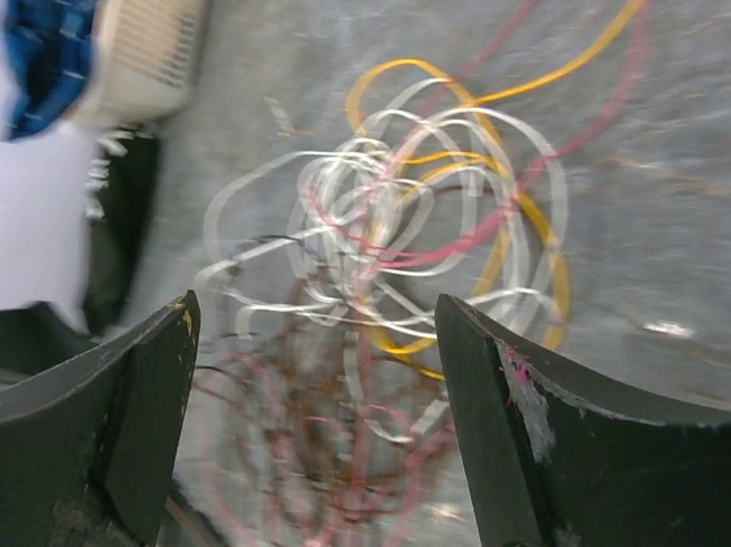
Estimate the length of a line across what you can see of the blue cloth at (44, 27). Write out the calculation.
Physical span ≈ 8.3 cm
Endpoints: (4, 19), (90, 37)
Span in pixels = √((90 − 4)² + (37 − 19)²) = 88 px
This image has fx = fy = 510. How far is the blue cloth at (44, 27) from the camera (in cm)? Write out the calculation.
Distance from the camera = focal length × physical span / span in pixels = 510 × 8.3 / 88 = 48.1 cm
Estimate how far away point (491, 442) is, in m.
0.10
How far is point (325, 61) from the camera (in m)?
0.36
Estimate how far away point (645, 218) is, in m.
0.17
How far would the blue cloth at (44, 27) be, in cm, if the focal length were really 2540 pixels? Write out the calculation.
Distance from the camera = focal length × physical span / span in pixels = 2540 × 8.3 / 88 = 239.6 cm
